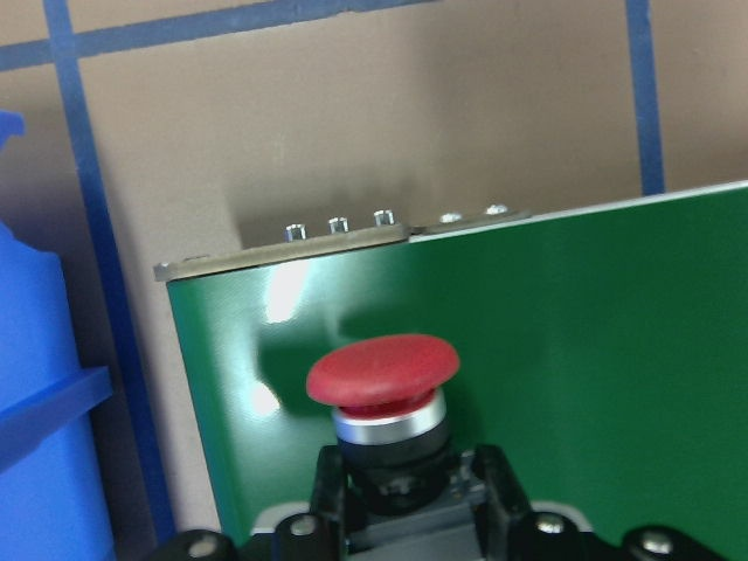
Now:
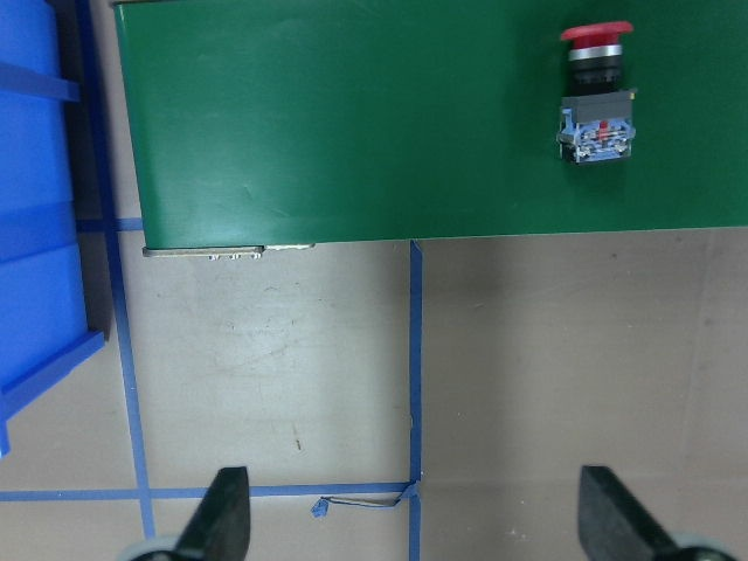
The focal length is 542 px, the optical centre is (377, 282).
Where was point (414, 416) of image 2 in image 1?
out of view
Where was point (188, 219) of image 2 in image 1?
out of view
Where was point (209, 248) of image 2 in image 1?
out of view
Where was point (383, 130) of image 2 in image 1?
[694, 433]
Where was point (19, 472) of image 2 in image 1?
out of view
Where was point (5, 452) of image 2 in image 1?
out of view
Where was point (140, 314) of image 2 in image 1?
out of view
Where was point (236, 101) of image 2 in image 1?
hidden
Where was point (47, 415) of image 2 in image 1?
out of view
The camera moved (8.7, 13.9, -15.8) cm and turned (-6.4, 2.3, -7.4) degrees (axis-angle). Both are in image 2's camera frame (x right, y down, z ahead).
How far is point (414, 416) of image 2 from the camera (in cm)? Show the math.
In image 1: out of view, so can't triangulate
Depth by eye ≈ 46.9 cm
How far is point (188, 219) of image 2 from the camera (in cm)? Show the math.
In image 1: out of view, so can't triangulate
Depth by eye ≈ 35.5 cm
